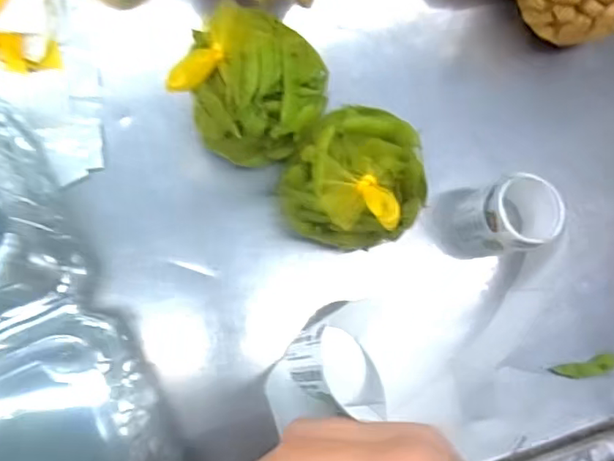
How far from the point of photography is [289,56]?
41.4 cm

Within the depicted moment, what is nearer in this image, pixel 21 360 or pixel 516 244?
pixel 21 360

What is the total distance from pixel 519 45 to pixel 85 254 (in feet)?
1.348

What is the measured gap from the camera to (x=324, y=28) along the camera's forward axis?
19.94 inches

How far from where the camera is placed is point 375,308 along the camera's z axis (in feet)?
1.565

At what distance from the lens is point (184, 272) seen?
18.04 inches

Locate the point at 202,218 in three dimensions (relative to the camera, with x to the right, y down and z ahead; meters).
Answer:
(-0.085, -0.010, 0.465)

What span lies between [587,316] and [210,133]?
0.357 metres

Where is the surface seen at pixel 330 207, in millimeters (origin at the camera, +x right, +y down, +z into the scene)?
(16, -16, 398)

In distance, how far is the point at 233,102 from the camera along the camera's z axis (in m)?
0.403

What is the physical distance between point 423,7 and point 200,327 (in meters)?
0.334

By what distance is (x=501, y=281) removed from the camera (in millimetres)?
488

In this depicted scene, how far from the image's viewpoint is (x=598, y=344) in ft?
1.621

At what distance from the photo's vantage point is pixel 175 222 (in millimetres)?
462

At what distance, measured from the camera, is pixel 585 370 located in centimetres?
48.4

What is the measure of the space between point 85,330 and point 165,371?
8.7cm

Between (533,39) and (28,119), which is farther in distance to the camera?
(533,39)

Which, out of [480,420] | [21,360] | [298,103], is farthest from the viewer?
[480,420]

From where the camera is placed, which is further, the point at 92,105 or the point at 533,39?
the point at 533,39

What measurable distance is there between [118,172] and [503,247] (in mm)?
311

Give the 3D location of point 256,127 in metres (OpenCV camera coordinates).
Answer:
(-0.036, -0.073, 0.413)

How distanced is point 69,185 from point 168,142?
8.4 centimetres

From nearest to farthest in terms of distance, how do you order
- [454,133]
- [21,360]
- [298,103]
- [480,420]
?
1. [21,360]
2. [298,103]
3. [480,420]
4. [454,133]
